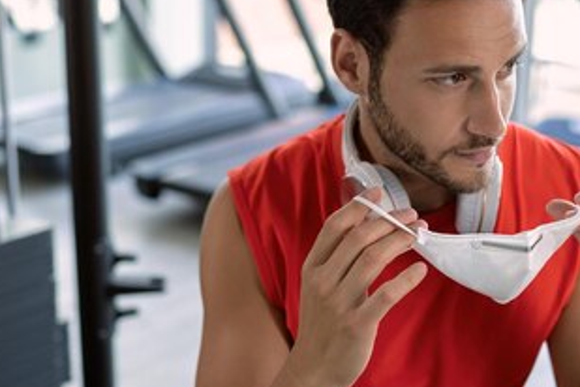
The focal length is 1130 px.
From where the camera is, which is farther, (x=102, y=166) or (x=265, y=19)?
(x=265, y=19)

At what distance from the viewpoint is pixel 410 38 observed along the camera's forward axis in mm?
1233

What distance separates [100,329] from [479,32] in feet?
4.11

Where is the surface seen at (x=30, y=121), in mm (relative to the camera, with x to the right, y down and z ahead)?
(-1192, -331, 5285)

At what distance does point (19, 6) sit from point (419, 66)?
5204 mm

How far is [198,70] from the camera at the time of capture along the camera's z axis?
6.03 metres

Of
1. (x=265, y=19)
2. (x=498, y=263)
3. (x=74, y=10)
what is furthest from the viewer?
(x=265, y=19)

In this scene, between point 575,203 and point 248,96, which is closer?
point 575,203

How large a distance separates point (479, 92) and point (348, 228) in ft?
0.80

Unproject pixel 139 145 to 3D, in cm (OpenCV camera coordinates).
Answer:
(-66, -21, 503)

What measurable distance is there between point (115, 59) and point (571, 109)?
2538mm

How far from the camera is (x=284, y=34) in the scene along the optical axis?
7.31 metres

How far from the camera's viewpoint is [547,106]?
5.88 m

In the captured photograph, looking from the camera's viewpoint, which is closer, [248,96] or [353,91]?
[353,91]

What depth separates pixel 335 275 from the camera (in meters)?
1.11

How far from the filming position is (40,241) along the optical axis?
2.16m

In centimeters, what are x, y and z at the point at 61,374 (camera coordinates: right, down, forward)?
(-45, 36, 225)

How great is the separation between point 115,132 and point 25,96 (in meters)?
1.12

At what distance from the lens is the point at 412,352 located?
1.36 meters

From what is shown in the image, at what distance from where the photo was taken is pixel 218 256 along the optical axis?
139 cm

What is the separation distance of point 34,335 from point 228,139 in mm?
2884

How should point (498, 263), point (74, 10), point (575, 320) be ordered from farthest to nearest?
point (74, 10), point (575, 320), point (498, 263)

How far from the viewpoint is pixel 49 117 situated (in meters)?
5.35
